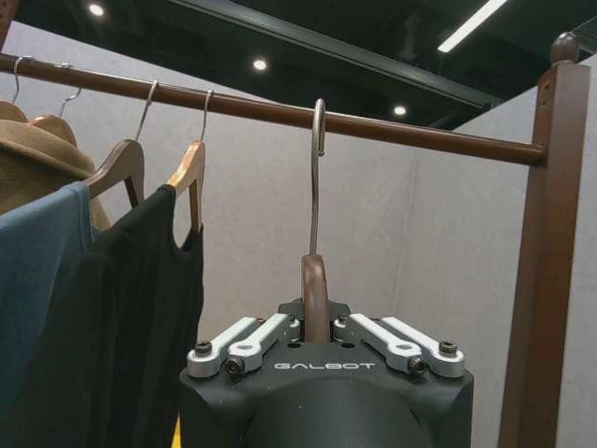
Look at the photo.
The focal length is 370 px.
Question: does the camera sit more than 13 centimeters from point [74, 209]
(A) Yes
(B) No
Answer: (A) Yes

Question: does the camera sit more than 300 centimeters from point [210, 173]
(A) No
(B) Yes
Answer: (A) No

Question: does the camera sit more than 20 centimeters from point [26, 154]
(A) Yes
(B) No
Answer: (A) Yes

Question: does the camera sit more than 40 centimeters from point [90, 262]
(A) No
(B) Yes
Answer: (A) No

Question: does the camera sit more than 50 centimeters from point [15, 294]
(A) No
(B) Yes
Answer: (A) No

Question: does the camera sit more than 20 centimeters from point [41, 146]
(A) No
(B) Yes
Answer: (B) Yes

